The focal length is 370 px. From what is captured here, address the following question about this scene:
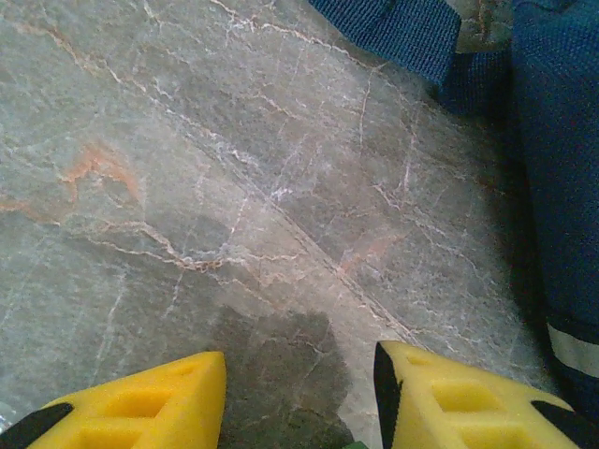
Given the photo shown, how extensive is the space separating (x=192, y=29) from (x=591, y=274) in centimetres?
12.3

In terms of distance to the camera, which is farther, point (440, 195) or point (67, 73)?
point (440, 195)

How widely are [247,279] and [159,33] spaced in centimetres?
7.0

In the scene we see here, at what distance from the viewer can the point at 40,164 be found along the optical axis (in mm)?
87

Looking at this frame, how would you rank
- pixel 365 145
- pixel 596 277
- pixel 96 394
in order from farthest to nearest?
pixel 365 145, pixel 596 277, pixel 96 394

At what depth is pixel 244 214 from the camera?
101 mm

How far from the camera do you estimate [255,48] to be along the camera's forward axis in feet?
0.35

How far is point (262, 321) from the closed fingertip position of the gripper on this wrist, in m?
0.01

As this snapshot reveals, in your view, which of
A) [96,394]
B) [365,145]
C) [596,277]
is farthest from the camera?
[365,145]

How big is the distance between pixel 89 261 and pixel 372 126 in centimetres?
8.9

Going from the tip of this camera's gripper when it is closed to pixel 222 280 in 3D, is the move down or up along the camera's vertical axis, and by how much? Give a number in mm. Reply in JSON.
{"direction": "up", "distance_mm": 20}

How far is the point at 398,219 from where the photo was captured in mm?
116

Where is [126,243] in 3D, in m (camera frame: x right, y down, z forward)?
(-0.042, 0.005, 0.092)

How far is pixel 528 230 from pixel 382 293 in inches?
2.53

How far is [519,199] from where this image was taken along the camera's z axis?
133 millimetres

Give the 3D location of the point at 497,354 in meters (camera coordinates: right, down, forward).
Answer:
(0.069, 0.044, 0.124)

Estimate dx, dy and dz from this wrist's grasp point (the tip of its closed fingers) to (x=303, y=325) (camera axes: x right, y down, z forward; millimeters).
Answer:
(1, -6, 11)

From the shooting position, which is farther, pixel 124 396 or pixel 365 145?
pixel 365 145

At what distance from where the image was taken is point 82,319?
0.287ft

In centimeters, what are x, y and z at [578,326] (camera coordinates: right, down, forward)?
(7.6, 2.7, 9.7)

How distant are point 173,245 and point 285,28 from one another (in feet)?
0.23

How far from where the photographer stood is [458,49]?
0.13 meters

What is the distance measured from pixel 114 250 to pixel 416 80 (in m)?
0.11

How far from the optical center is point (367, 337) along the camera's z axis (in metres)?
0.11

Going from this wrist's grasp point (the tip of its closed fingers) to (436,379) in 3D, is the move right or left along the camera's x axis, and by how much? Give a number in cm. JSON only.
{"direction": "right", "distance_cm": 2.6}

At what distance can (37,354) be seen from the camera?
0.276 feet
